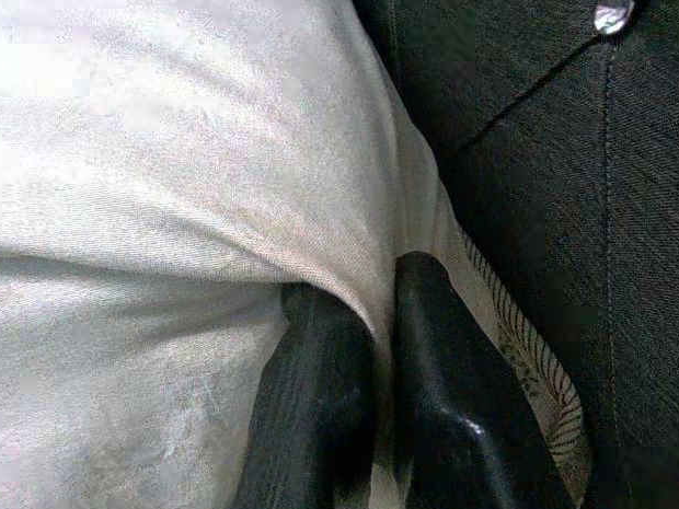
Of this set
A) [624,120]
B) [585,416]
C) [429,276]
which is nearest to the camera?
[429,276]

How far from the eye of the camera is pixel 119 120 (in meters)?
0.085

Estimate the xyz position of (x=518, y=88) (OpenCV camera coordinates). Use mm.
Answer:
(80, -75, 201)

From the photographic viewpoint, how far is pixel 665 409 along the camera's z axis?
175mm

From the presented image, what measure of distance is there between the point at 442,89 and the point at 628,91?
0.411 feet

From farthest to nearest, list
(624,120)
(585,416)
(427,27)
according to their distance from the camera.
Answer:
(427,27) > (585,416) > (624,120)

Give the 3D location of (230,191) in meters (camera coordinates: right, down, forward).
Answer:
(-0.019, -0.011, 0.077)

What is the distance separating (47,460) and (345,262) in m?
0.066

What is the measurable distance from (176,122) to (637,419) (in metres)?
0.207

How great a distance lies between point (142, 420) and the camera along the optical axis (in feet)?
0.283

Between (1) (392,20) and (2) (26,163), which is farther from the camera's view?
(1) (392,20)

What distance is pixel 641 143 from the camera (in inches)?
5.93

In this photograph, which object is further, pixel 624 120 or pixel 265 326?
pixel 624 120

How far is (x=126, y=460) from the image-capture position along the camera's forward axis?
0.282 ft

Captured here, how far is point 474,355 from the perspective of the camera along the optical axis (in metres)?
0.064

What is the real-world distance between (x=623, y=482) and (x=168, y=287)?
0.737 ft

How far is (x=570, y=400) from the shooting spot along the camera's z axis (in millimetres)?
213

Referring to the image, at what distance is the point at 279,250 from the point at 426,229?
8.9 cm

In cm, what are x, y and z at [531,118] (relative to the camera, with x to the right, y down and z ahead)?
(8.5, -6.0, 19.8)

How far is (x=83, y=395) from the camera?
0.275 ft

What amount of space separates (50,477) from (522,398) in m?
0.083

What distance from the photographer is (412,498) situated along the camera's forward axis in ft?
0.218

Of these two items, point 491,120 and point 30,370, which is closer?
point 30,370
